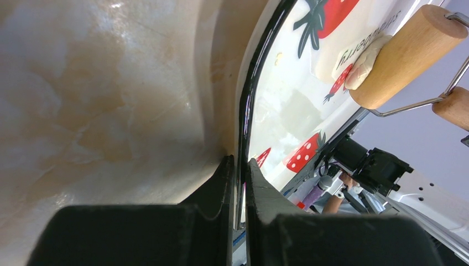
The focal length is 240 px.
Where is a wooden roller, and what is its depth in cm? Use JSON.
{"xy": [430, 34], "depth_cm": 18.0}
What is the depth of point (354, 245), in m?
0.03
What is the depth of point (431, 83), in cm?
65.3
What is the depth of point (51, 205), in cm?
7.1
